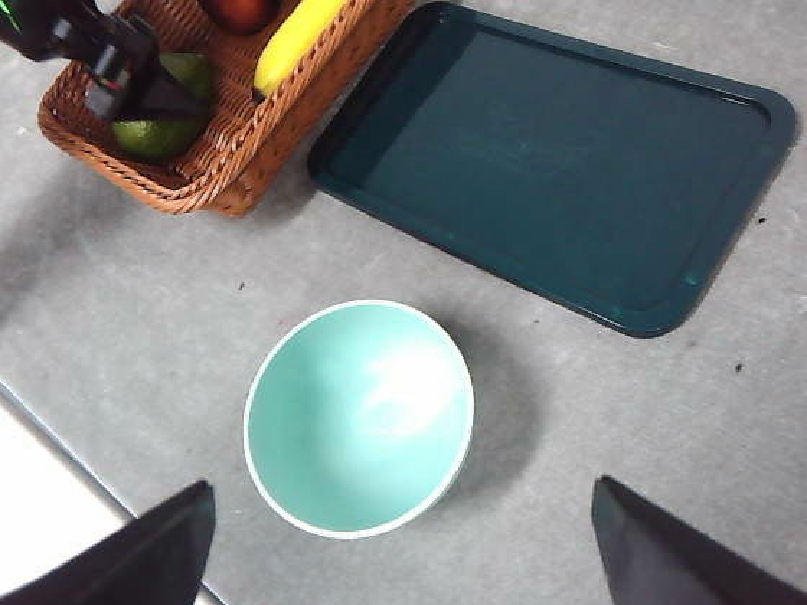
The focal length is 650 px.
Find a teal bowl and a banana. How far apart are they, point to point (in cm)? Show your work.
Teal bowl: pixel (360, 404), depth ≈ 37.8 cm
Banana: pixel (294, 28), depth ≈ 43.5 cm
Difference across the image ≈ 25.1 cm
Depth difference = 43.5 - 37.8 = 5.7 cm
Distance = √(difference across the image² + depth difference²) = √(25.1² + 5.7²) = 25.7 cm
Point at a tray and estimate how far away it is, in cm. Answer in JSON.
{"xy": [595, 173], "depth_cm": 38.5}
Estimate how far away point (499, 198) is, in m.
0.398
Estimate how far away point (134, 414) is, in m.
0.424
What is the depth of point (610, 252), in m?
0.364
